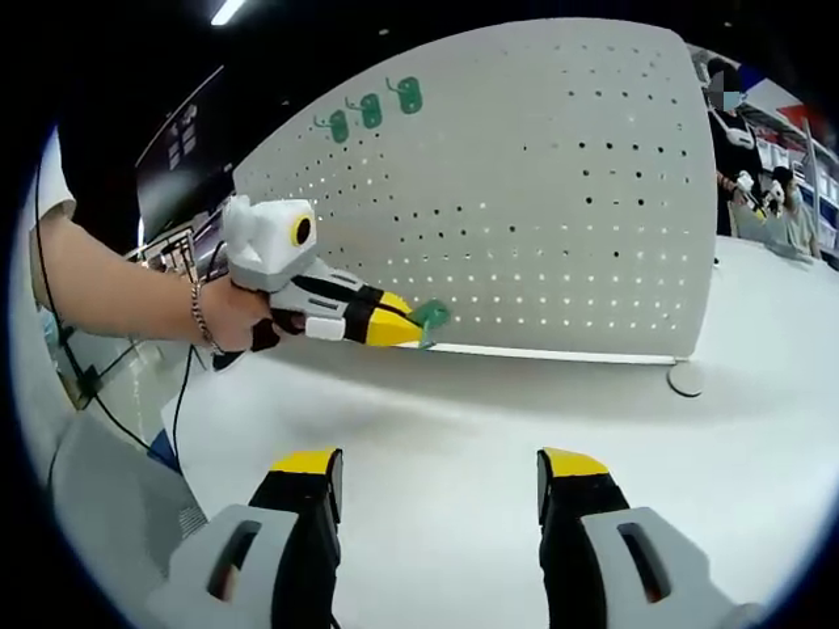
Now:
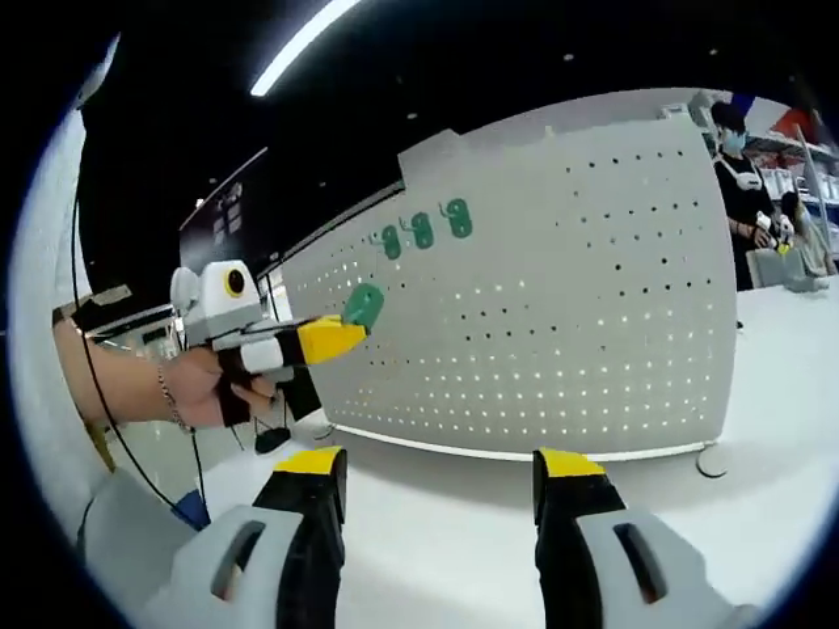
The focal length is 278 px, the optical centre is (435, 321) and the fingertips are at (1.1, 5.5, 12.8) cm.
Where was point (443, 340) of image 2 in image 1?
[393, 233]
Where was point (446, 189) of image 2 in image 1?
[398, 71]
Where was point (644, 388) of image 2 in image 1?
[609, 303]
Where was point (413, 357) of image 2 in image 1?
[364, 257]
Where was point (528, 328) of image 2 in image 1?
[484, 227]
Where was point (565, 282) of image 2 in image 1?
[525, 178]
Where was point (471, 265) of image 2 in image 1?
[422, 150]
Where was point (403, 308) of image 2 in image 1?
[350, 197]
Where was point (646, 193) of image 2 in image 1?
[623, 103]
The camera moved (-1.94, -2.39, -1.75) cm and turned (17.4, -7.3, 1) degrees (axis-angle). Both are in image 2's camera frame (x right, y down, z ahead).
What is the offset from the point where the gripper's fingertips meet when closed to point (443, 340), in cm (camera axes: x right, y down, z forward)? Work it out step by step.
In image 1: (393, 233)
Lens distortion: too large to triangulate
Estimated depth ≈ 35.1 cm
Right of the camera = (x - centre x) * depth / focal length = (443 - 435) * 35.1 / 278 = 1.0 cm
Down from the camera = (y - centre y) * depth / focal length = (340 - 321) * 35.1 / 278 = 2.4 cm
Offset = (right, down, depth) - fingertips = (1.0, 2.4, 35.1) - (1.1, 5.5, 12.8) = (-0.1, -3.1, 22.3) cm
Between the fingers? no
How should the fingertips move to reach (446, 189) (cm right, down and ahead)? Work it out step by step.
In image 1: (398, 71)
Lens distortion: too large to triangulate
Estimated depth ≈ 29.5 cm
Right of the camera ≈ 1.3 cm
Down from the camera ≈ -15.3 cm
Offset = (right, down, depth) - fingertips = (1.3, -15.3, 29.5) - (1.1, 5.5, 12.8) = (0.2, -20.8, 16.7) cm
Between the fingers? no
